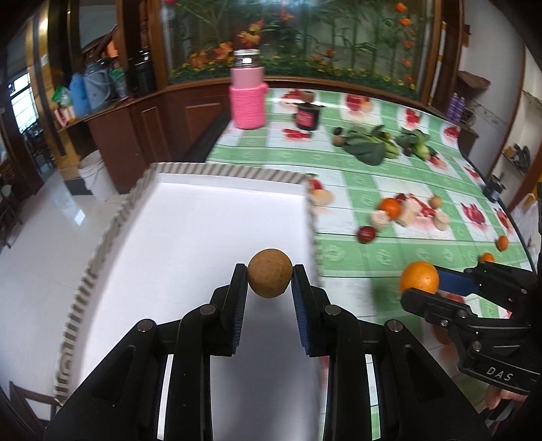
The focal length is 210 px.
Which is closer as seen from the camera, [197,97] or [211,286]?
[211,286]

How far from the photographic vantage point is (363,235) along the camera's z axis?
23.4 centimetres

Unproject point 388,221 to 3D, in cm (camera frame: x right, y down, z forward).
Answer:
(17.3, -0.1, 26.7)

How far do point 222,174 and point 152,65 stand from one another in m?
1.25

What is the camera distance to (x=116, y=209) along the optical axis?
1.31 m

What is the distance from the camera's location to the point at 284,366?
14.7 centimetres

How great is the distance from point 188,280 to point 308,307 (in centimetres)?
15.2

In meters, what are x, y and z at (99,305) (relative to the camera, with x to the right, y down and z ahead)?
(-0.181, 0.090, 0.154)

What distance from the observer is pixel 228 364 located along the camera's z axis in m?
0.15

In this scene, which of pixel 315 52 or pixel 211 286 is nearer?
pixel 211 286

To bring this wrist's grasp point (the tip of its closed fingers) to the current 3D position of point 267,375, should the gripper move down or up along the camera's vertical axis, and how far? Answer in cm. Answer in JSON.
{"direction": "down", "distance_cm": 9.4}

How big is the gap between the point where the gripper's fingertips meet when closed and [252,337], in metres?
0.08

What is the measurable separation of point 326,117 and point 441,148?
416 millimetres

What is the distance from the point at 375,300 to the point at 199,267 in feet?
0.63

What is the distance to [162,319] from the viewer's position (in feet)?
0.54

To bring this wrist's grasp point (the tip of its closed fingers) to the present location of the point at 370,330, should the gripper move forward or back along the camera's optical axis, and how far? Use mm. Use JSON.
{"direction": "back", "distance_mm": 61}

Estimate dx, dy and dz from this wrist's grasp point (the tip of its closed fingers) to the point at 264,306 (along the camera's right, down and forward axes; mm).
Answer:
(-4, 45, 55)

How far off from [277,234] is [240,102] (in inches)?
12.64

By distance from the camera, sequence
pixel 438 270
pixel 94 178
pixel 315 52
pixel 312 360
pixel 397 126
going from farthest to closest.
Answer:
pixel 94 178
pixel 315 52
pixel 397 126
pixel 312 360
pixel 438 270

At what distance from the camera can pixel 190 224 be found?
0.798 feet

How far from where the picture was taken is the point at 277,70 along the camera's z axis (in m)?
1.04

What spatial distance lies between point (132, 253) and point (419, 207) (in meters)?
0.41

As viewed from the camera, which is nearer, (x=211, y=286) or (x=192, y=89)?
(x=211, y=286)

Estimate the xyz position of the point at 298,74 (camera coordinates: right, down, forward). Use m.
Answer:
(0.187, -0.907, 1.052)

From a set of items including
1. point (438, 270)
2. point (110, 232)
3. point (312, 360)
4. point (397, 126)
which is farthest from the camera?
point (397, 126)

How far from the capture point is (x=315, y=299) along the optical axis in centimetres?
9.0

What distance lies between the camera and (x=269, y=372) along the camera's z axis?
14.3cm
